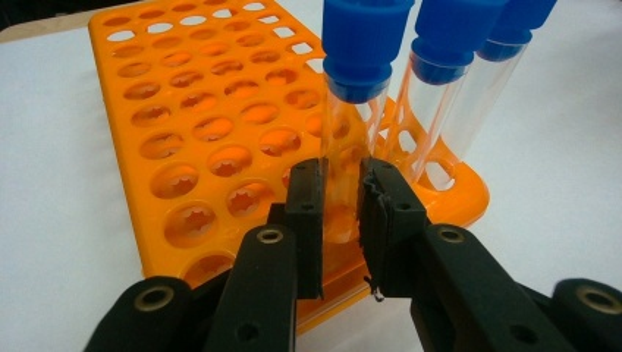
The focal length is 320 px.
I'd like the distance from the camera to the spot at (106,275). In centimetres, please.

15.0cm.

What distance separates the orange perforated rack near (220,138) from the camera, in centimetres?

About 14.2cm.

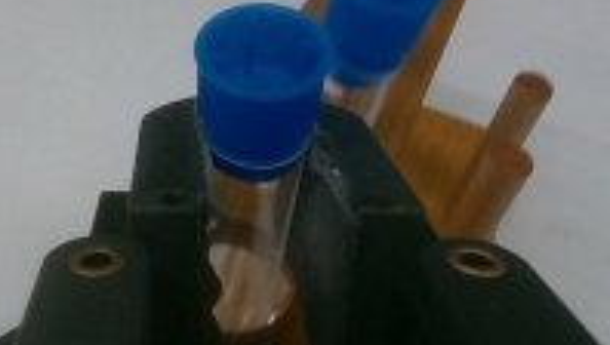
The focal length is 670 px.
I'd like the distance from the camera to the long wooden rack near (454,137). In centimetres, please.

24.1cm.

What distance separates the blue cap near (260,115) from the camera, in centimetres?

About 7.1cm.

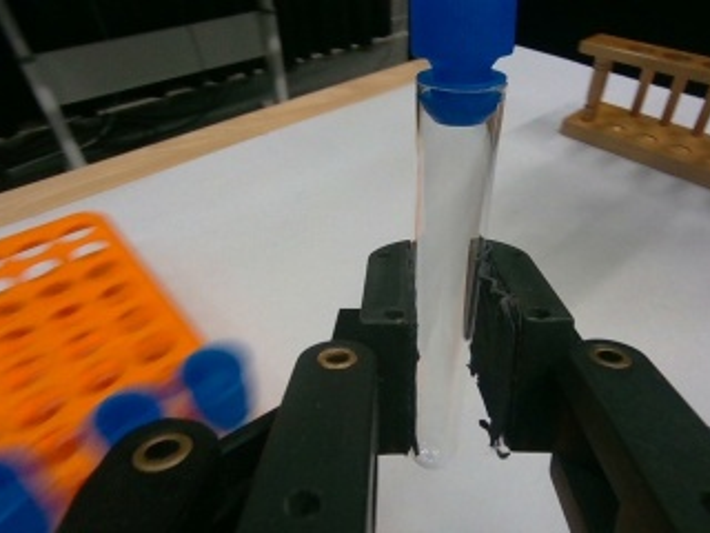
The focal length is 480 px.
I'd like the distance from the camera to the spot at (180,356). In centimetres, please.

21.2cm.

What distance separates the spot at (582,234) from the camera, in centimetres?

About 33.3cm.

